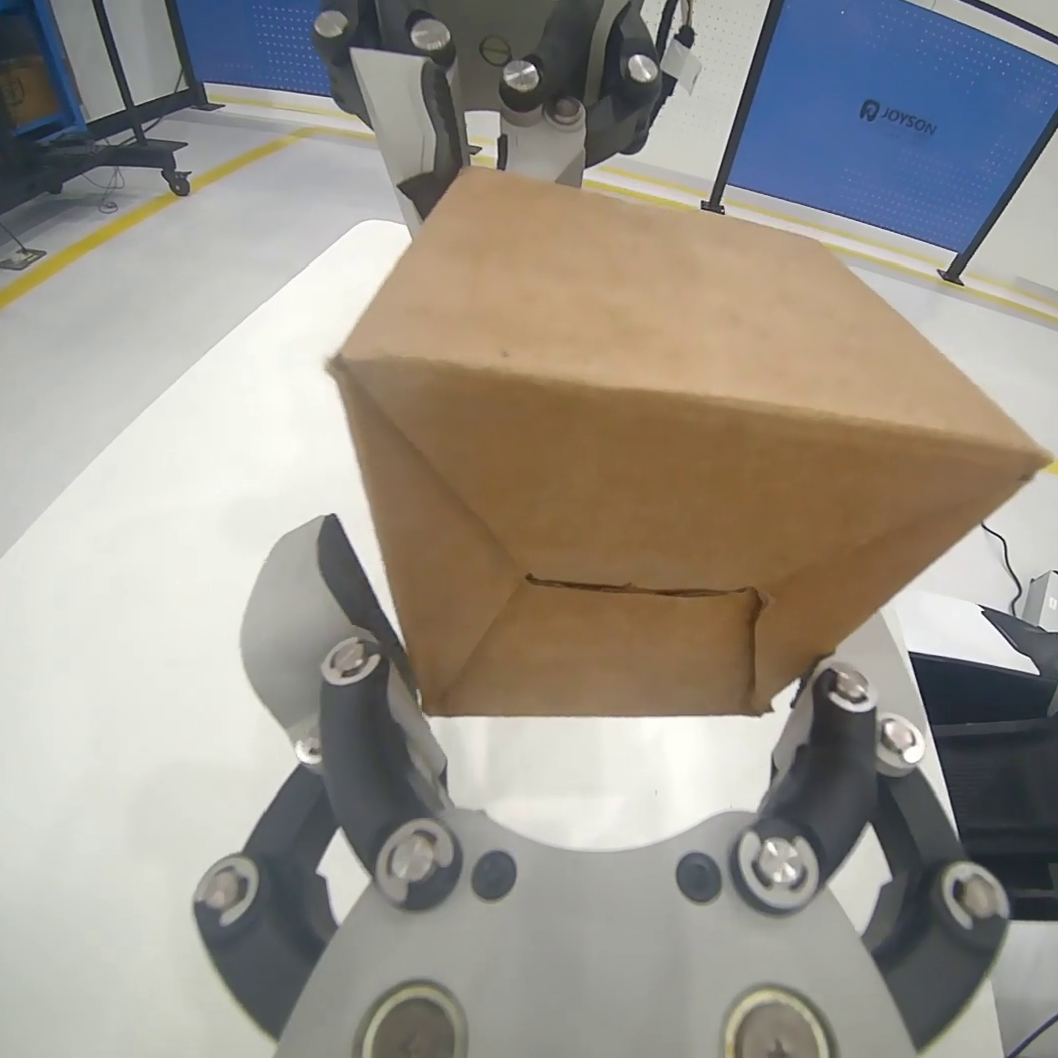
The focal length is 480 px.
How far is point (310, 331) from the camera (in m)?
0.430
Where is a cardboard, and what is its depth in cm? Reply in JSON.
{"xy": [654, 453], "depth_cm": 5.6}
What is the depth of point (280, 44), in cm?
223.5
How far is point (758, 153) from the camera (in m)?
2.465
